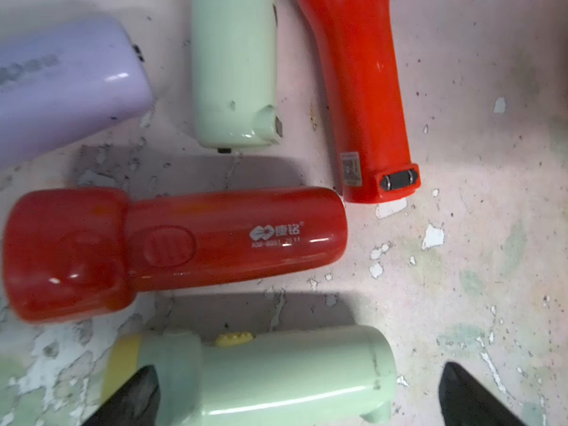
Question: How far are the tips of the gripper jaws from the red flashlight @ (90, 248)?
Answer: ~75 millimeters

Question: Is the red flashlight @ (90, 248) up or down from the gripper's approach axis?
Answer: up

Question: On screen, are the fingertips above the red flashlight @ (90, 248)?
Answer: no

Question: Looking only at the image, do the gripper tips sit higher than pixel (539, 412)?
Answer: yes

